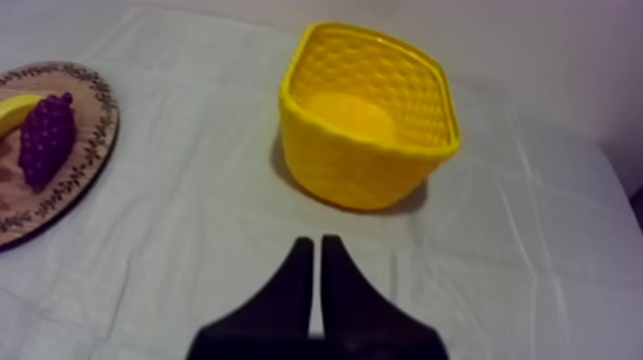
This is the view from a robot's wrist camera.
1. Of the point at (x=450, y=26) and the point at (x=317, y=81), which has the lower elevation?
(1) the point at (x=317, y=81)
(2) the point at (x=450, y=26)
(1) the point at (x=317, y=81)
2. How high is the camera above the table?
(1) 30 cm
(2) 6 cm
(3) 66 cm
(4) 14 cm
(1) 30 cm
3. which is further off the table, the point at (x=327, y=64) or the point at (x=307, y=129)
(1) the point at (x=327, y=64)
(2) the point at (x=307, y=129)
(2) the point at (x=307, y=129)
